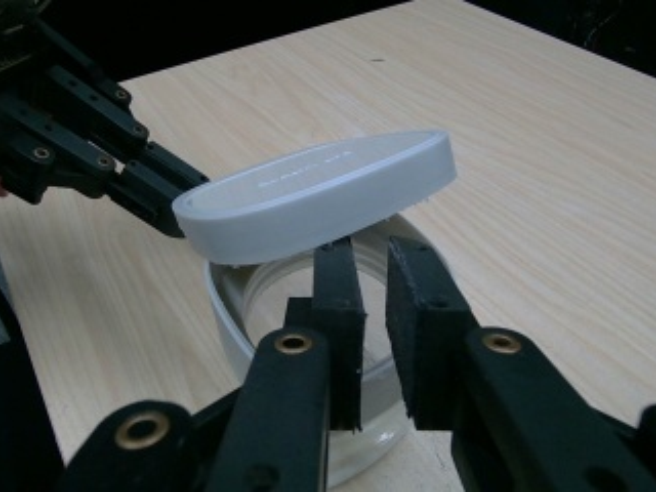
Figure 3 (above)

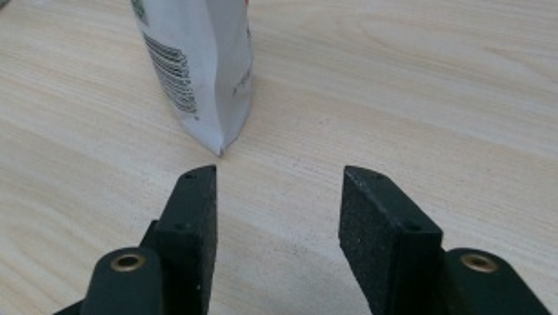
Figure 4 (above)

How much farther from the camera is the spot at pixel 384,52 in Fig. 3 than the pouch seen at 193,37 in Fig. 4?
13.7 inches.
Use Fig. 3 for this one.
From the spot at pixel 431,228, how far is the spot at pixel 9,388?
12.4 inches.
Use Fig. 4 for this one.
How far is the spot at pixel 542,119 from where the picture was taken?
7.4 inches.
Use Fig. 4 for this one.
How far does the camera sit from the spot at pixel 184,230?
2.8 inches.
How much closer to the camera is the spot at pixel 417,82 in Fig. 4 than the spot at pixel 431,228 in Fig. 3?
4.0 inches.
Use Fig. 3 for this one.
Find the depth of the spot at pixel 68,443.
8.2 inches.
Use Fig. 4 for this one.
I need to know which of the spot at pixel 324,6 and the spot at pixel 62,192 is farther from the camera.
The spot at pixel 324,6.
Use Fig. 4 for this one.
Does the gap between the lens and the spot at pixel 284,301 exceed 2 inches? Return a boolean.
True
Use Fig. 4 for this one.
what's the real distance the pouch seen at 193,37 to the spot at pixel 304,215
3.0 inches.
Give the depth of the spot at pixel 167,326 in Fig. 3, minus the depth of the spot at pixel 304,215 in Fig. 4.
3.8 inches.
